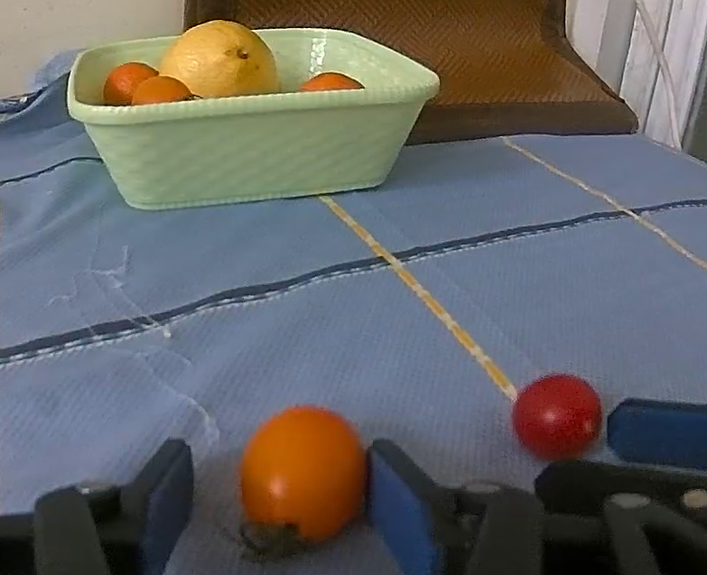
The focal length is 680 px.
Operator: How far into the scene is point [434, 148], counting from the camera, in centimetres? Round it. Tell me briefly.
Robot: From the lens, point [434, 148] is about 40cm away.
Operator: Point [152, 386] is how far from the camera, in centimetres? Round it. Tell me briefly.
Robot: From the viewpoint of this photo, point [152, 386] is 19cm away.
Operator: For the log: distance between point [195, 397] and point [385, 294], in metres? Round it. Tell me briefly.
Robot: The straight-line distance between point [195, 397] and point [385, 294] is 0.09m.
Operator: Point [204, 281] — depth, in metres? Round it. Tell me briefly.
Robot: Point [204, 281] is at a depth of 0.24m.
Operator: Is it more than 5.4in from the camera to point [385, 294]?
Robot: Yes.
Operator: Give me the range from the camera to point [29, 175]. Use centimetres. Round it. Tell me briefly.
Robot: From the lens, point [29, 175] is about 32cm away.
